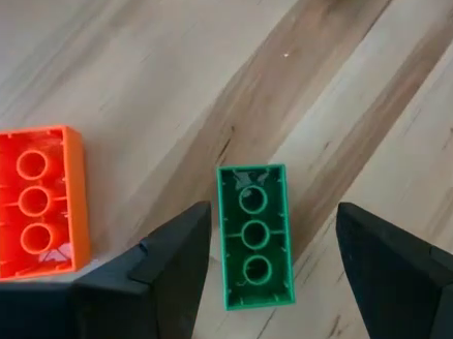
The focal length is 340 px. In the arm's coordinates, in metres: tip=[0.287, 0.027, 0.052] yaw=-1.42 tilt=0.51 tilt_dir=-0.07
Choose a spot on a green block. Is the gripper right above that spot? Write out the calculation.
Green block: pixel (258, 267)
Spot straight below the gripper: (258, 216)
Offset right in the image ≈ -0.001 m
Offset up in the image ≈ -0.024 m
Image right, in the arm's axes = (cos(yaw), sin(yaw)) = (cos(-1.42), sin(-1.42)) = (0.150, -0.989)
Image up, in the arm's axes = (-sin(yaw), cos(yaw)) = (0.989, 0.150)
Move = offset right × image right + offset up × image up = -0.001 × (0.150, -0.989) + (-0.024) × (0.989, 0.150) = (-0.024, -0.003) m
Target = tip + move = (0.287, 0.027) + (-0.024, -0.003) = (0.263, 0.024) m
Distance to move = √((-0.024)² + (-0.003)²) = 0.024 m
Lined up (within 0.02 m)? 0.024 ≥ 0.02, so no
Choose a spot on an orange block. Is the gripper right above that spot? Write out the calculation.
Orange block: pixel (36, 154)
Spot straight below the gripper: (258, 216)
Offset right in the image ≈ -0.101 m
Offset up in the image ≈ 0.027 m
Image right, in the arm's axes = (cos(yaw), sin(yaw)) = (cos(-1.42), sin(-1.42)) = (0.150, -0.989)
Image up, in the arm's axes = (-sin(yaw), cos(yaw)) = (0.989, 0.150)
Move = offset right × image right + offset up × image up = -0.101 × (0.150, -0.989) + 0.027 × (0.989, 0.150) = (0.012, 0.104) m
Target = tip + move = (0.287, 0.027) + (0.012, 0.104) = (0.299, 0.131) m
Distance to move = √(0.012² + 0.104²) = 0.105 m
Lined up (within 0.02 m)? 0.105 ≥ 0.02, so no
